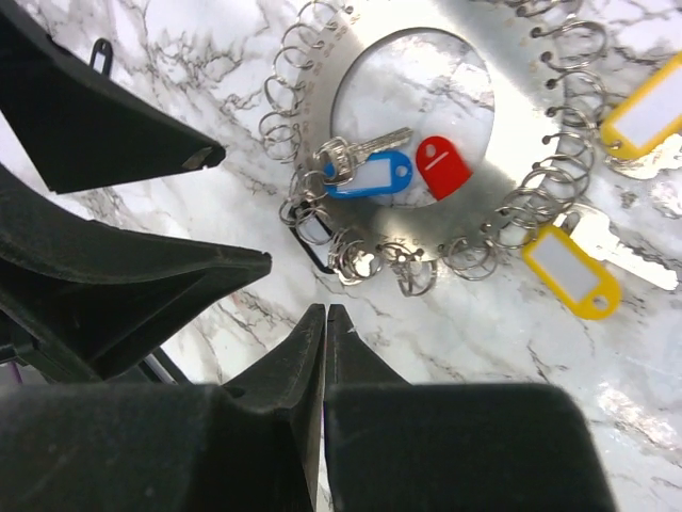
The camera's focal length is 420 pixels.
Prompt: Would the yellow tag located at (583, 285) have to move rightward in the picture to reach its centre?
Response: No

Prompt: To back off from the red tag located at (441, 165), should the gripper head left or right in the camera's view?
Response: Left

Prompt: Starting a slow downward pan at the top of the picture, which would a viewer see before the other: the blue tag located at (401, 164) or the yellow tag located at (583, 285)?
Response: The blue tag

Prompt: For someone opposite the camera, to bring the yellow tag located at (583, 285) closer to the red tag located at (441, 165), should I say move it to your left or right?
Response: Right

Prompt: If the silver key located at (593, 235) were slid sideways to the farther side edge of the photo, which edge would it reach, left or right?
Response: Left

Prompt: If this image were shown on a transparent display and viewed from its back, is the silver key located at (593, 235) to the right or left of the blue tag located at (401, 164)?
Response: Left

